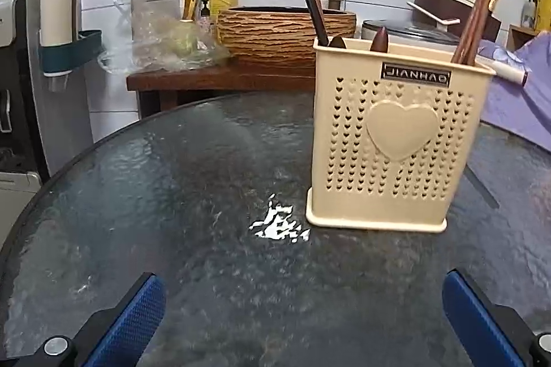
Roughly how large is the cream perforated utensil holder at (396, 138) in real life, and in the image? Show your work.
Actual size ≈ 16.6 cm
Edge pixels: (394, 229), (405, 45)
Size in the image = √((405 - 394)² + (229 - 45)²) = 184 px
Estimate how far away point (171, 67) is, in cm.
79.9
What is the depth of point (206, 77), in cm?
77.6
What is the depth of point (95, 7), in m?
0.712
